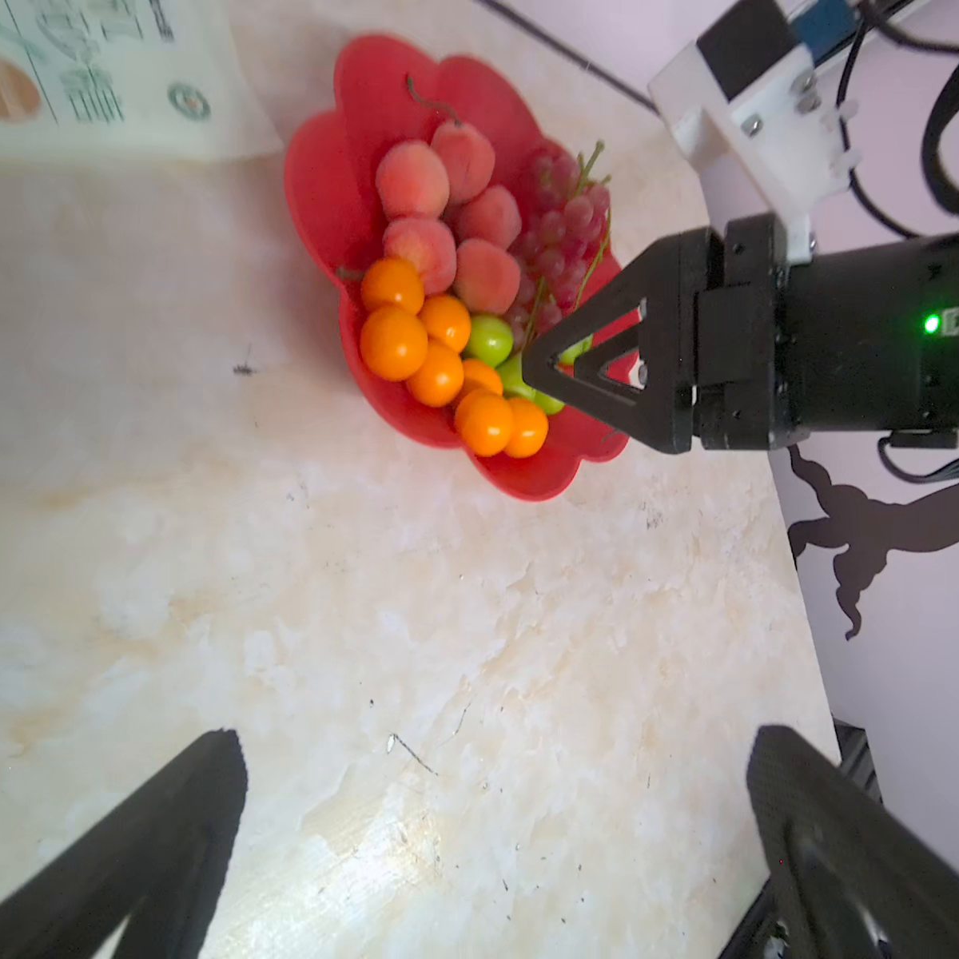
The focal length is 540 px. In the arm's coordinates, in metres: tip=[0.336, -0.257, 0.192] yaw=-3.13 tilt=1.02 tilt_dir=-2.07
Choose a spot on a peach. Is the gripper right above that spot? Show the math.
Peach: at (412, 174)
Spot straight below the gripper: (224, 720)
Gap right in the picture ≈ 0.040 m
Gap up in the picture ≈ 0.254 m
Picture right, in the arm's axes = (cos(yaw), sin(yaw)) = (cos(-3.13), sin(-3.13)) = (-1.000, -0.012)
Picture up, in the arm's axes = (-sin(yaw), cos(yaw)) = (0.012, -1.000)
Move = gap right × picture right + gap up × picture up = 0.040 × (-1.000, -0.012) + 0.254 × (0.012, -1.000) = (-0.037, -0.254) m
Target = tip + move = (0.336, -0.257) + (-0.037, -0.254) = (0.299, -0.511) m
Length of the move = √((-0.037)² + (-0.254)²) = 0.257 m
Lined up (within 0.02 m)? 0.257 ≥ 0.02, so no
